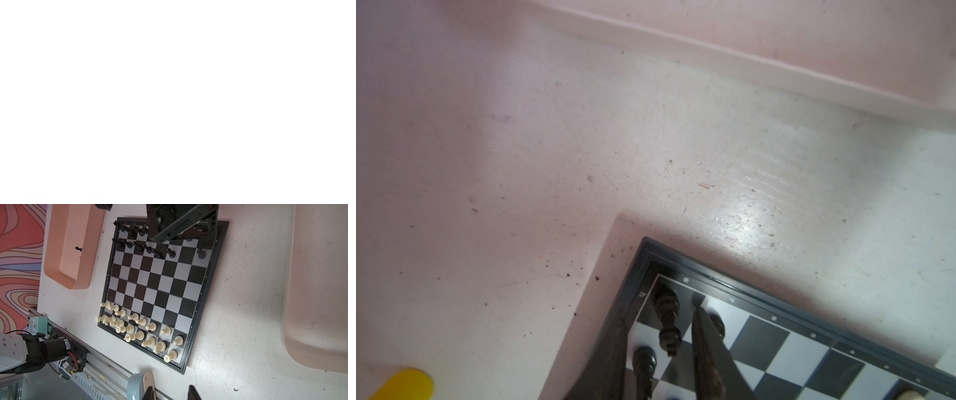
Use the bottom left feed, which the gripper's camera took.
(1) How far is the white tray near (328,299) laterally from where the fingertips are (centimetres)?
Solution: About 20.8 cm right, I think.
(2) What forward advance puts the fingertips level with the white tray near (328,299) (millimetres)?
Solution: About 101 mm along the axis.
